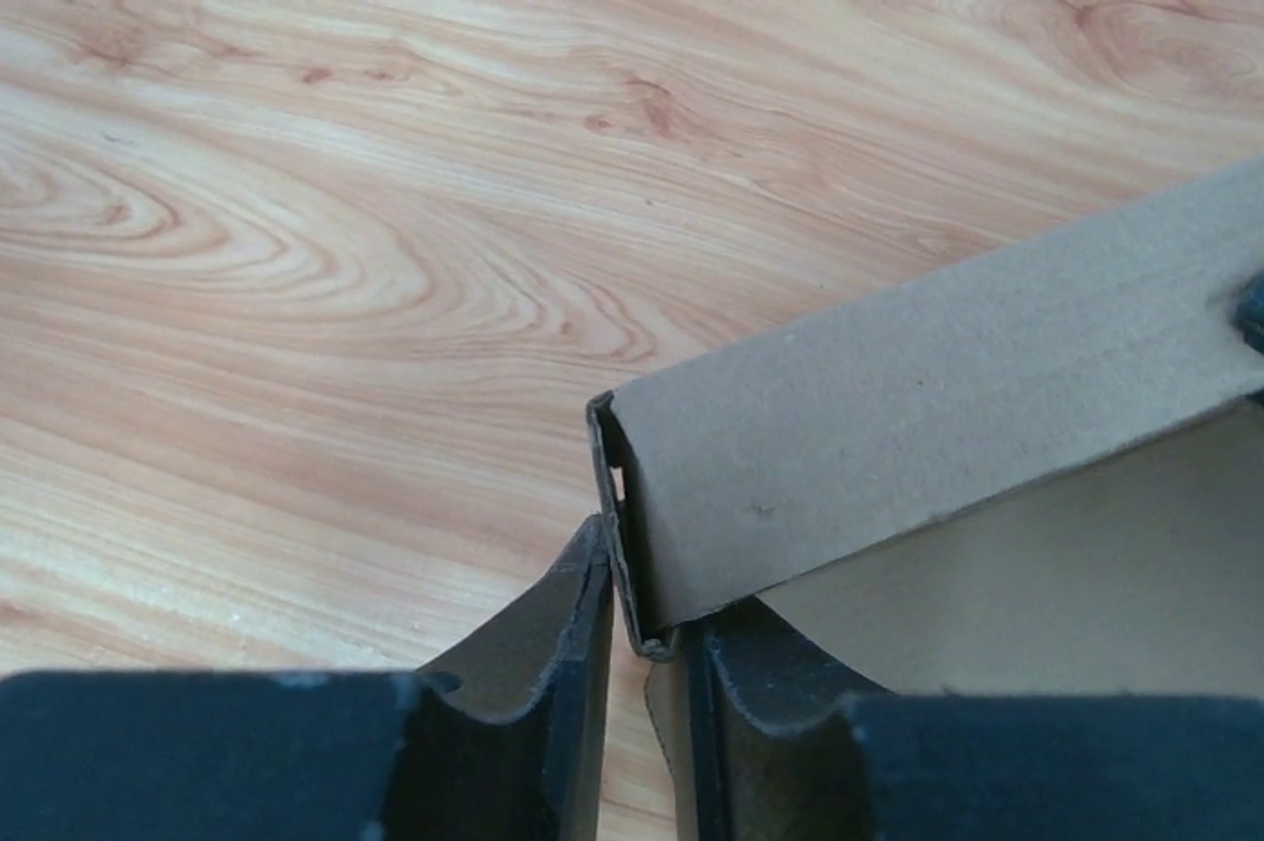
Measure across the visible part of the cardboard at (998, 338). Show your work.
True size ≈ 3.0 cm
Opposite edges: (965, 263), (1059, 474)
Size in the image = √((1059 − 965)² + (474 − 263)²) = 231 px
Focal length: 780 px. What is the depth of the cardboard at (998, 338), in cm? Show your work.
Depth = focal length × true size ÷ size in the image = 780 × 3.0 ÷ 231 = 10.1 cm
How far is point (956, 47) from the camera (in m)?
0.270
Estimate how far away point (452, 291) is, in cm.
24.1
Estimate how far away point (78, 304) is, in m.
0.236
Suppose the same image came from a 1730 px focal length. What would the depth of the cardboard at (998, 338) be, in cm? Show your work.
Depth = focal length × true size ÷ size in the image = 1730 × 3.0 ÷ 231 = 22.5 cm
